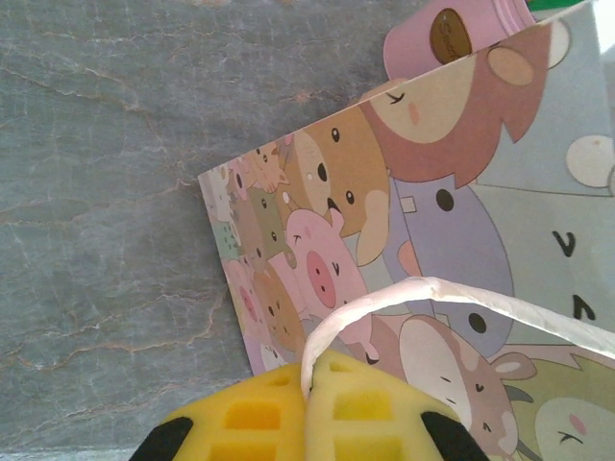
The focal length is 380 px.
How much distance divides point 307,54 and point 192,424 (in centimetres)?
38.4

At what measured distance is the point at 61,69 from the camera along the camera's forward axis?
0.881ft

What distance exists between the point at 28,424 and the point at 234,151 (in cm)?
24.4

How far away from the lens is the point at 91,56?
280 millimetres

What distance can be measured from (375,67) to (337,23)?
6.3cm

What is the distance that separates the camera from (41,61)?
26.3 cm

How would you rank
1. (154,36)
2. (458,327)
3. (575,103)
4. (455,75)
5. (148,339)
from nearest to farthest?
(575,103) < (455,75) < (458,327) < (148,339) < (154,36)

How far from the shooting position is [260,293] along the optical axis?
0.260 metres

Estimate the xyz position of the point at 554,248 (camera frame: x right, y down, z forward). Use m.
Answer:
(0.063, 0.004, 0.093)

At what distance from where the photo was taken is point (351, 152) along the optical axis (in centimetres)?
14.7

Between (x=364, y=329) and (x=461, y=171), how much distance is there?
83 mm

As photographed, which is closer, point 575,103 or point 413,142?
point 575,103

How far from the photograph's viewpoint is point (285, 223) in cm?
20.6

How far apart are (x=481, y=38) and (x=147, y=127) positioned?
306 mm

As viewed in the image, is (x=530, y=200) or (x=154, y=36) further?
(x=154, y=36)

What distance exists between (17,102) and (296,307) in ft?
0.767

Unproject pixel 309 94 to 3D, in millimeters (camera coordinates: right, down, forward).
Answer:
(7, -137, 379)

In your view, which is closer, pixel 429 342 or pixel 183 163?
pixel 429 342

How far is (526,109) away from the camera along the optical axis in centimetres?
9.0

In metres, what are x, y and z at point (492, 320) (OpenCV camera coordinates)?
(0.056, 0.026, 0.112)

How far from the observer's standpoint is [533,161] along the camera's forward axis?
0.301ft

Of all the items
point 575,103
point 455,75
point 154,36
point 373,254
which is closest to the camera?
point 575,103

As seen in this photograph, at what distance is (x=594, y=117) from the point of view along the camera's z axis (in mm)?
80
